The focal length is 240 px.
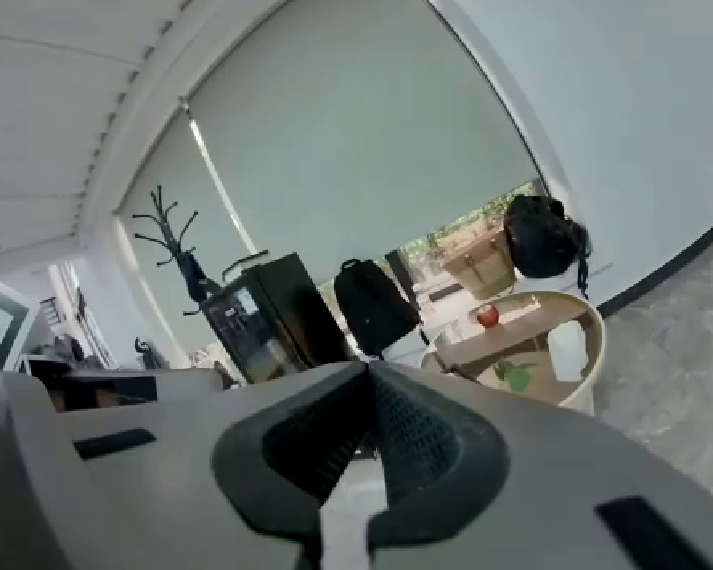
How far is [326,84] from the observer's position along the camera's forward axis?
109.4cm

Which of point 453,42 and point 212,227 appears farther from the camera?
point 212,227

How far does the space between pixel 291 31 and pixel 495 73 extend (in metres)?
1.263

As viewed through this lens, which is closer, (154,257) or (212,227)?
(212,227)

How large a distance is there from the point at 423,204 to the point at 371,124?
1.708 ft

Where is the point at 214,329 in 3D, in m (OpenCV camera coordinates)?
(-0.691, 0.236, 1.121)

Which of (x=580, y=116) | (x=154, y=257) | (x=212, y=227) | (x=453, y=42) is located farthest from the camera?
(x=154, y=257)

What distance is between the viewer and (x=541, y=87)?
65.7cm

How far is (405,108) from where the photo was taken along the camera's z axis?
103.7 centimetres

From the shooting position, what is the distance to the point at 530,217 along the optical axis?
82.3 centimetres

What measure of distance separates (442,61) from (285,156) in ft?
3.462

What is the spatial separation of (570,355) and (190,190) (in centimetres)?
236.3

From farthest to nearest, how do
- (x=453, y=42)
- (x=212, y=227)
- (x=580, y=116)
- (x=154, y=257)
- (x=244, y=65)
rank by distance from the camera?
(x=154, y=257), (x=212, y=227), (x=244, y=65), (x=453, y=42), (x=580, y=116)

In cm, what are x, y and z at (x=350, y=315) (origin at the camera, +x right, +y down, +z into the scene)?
(-3.0, 16.4, 131.3)

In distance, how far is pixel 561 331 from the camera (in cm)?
47.2

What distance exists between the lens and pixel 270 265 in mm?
1081

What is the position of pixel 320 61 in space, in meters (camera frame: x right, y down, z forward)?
(-0.230, -1.276, 1.050)

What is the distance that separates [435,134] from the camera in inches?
41.15

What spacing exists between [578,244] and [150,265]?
3.422 meters

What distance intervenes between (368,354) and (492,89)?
5.004ft

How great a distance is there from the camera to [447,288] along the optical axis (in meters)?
1.404

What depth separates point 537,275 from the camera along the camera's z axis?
968 mm

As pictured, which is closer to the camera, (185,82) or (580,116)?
(580,116)
